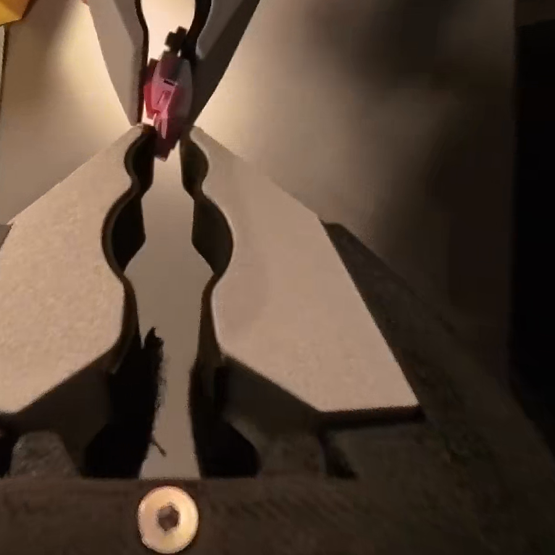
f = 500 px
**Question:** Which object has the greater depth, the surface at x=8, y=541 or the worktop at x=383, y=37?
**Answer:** That would be the worktop at x=383, y=37.

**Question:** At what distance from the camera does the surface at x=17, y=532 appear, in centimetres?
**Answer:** Maybe 5.0 centimetres.

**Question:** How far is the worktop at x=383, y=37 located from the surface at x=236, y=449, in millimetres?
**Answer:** It's about 162 millimetres.

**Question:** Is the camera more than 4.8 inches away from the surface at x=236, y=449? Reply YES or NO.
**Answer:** YES

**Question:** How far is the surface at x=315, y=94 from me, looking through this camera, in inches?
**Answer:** 7.9 inches.

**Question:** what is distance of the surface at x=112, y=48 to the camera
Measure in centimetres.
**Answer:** That's 13.0 centimetres.

